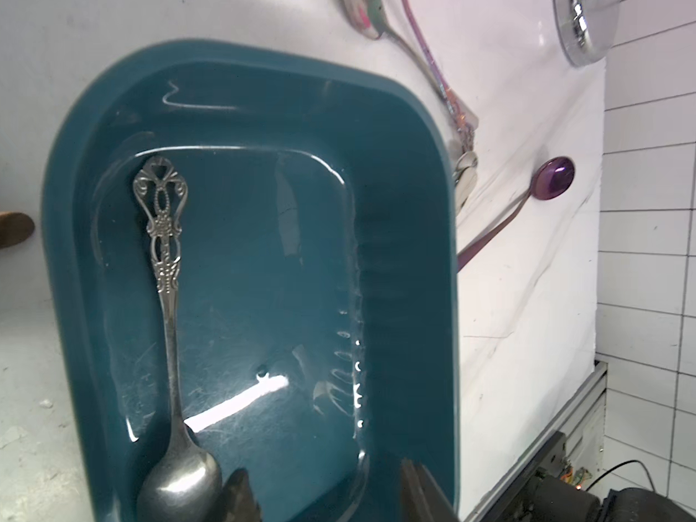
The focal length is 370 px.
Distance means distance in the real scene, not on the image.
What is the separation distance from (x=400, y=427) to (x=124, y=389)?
145 mm

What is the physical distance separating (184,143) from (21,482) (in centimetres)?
13.4

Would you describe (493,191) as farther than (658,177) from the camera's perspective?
No

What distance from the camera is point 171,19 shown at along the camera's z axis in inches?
5.91

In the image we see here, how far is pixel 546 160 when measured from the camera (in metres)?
0.42

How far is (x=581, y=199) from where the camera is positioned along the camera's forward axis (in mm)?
503

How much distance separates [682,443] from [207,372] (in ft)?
2.41

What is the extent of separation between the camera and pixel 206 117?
0.14m

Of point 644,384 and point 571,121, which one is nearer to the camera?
point 571,121

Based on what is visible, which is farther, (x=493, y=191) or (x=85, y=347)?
(x=493, y=191)

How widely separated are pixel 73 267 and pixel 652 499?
1.667 feet

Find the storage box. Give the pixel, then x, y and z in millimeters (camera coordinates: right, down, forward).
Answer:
[237, 401], at (-55, 66, 179)

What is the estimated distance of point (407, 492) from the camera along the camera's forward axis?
8.1cm

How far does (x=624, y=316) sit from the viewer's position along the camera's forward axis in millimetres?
607

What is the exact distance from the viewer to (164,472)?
148 mm

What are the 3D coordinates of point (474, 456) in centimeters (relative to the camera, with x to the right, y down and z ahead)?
(12.1, 17.7, 36.7)

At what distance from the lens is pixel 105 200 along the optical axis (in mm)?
133

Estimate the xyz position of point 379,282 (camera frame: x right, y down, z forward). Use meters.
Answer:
(0.017, 0.012, 0.208)
